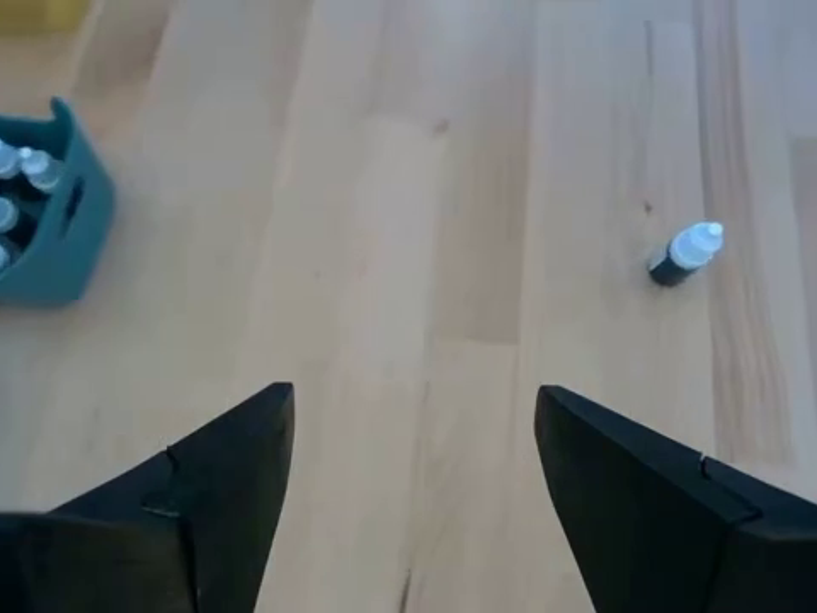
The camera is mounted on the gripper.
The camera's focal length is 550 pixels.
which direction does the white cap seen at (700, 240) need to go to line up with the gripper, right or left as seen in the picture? left
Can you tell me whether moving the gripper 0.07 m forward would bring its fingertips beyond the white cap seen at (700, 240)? nope
